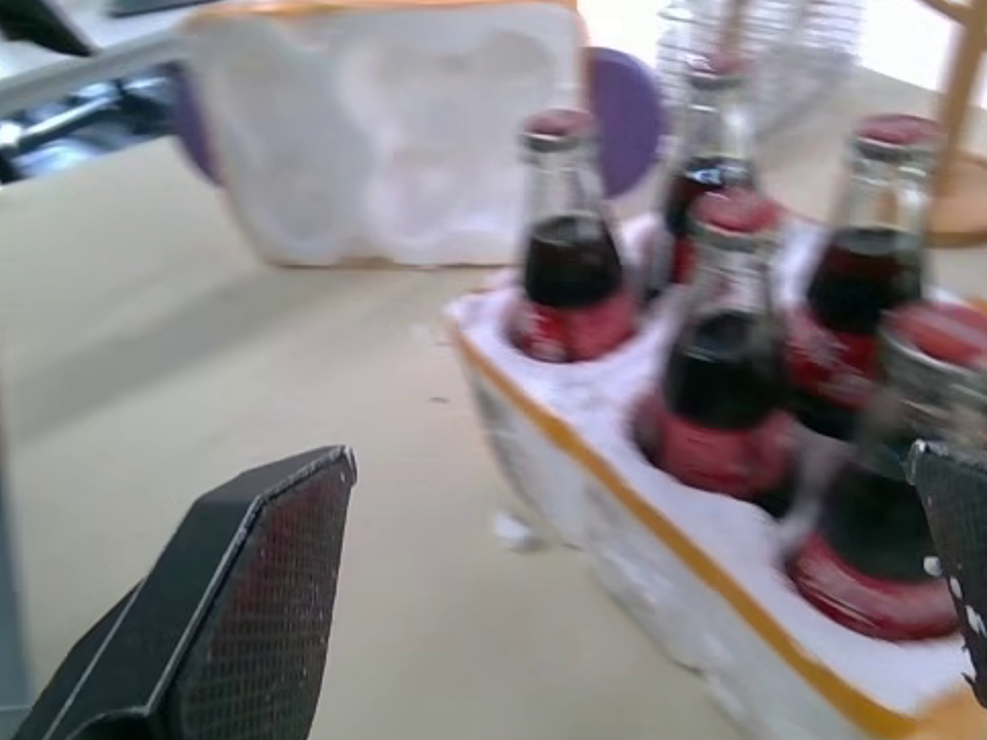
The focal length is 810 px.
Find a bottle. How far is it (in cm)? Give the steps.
Pixel: (865, 274)
Opposite edges: (821, 258), (921, 293)
Apparent span = √((921 − 821)² + (293 − 258)²) = 106 px
Physical span ≈ 3.7 cm
Depth = focal length × physical span / apparent span = 810 × 3.7 / 106 = 28.3 cm
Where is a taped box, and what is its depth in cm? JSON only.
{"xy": [861, 718], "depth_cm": 21.5}
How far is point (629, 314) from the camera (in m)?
0.338
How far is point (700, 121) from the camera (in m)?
0.335
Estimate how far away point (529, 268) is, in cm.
32.7
